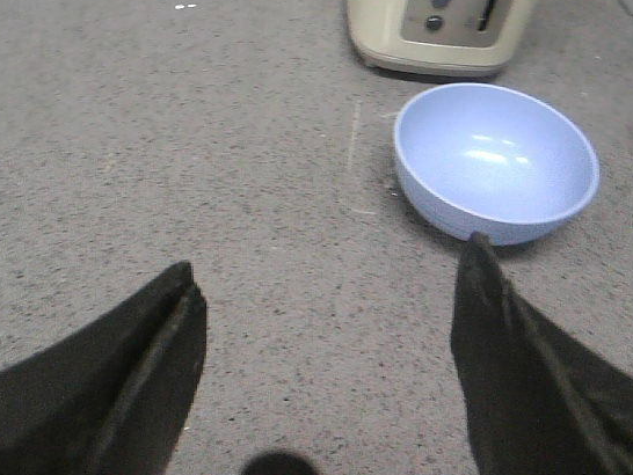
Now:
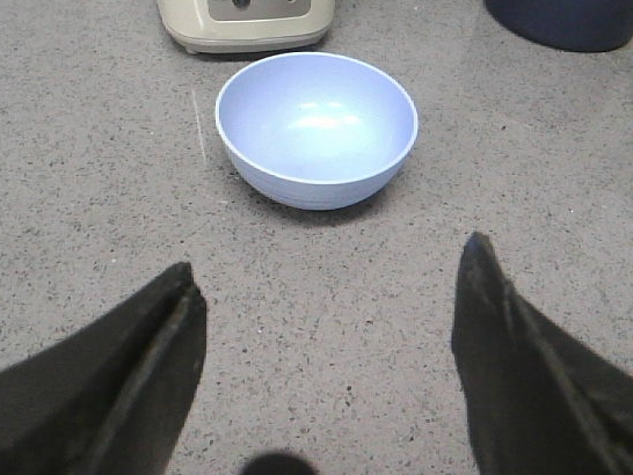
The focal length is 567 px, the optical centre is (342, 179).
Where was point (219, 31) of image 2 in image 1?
[402, 50]
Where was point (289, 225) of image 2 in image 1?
[438, 251]
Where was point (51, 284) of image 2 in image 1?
[217, 257]
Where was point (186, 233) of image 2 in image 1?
[341, 237]
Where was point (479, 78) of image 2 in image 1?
out of view
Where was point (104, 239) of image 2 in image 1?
[268, 226]
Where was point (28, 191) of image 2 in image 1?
[211, 167]
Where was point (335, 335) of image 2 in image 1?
hidden
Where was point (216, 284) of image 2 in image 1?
[362, 292]
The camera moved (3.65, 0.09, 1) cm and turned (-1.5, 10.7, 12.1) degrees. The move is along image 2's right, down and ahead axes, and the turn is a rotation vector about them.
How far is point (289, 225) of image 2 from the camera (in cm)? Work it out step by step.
Match in image 1: (438, 251)
Lens distortion: small
With the camera's turn undone = (438, 251) rotated by (1.5, -10.7, -12.1) degrees = (343, 225)
Disparity in x = 343 - 289 = 54 px
Pixels from centre = 343 - 342 = 1 px
Depth = (focal length * move right - pixels from centre * move ahead) / disparity = (567 * 3.65 - 1 * 1) / 54 = (2069.55 - 1) / 54 = 2068.55 / 54 = 38.3 cm
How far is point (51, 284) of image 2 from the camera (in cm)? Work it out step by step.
Match in image 1: (217, 257)
Lens distortion: small
With the camera's turn undone = (217, 257) rotated by (1.5, -10.7, -12.1) degrees = (121, 283)
Disparity in x = 121 - 51 = 70 px
Pixels from centre = 121 - 342 = -221 px
Depth = (focal length * move right - pixels from centre * move ahead) / disparity = (567 * 3.65 - (-221) * 1) / 70 = (2069.55 - (-221)) / 70 = 2290.55 / 70 = 32.7 cm
